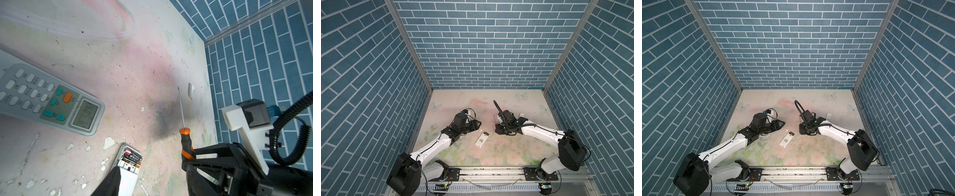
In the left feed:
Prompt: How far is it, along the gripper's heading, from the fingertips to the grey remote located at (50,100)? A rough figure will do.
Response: 0.06 m.

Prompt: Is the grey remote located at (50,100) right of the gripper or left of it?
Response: Left.

